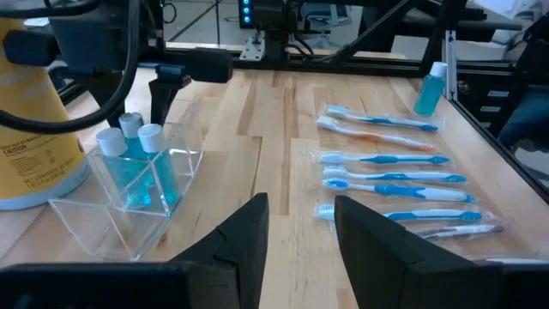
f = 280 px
If my eyes are on the yellow jar at column 36, row 158 and I'm where the camera is, should I glance left or right to spot the toothbrushing station at column 129, row 202? -> Right
If the gripper closed right now aiming at the yellow jar at column 36, row 158, on which side of the yellow jar at column 36, row 158, from the camera's view, would the gripper close, right or left? -> Right
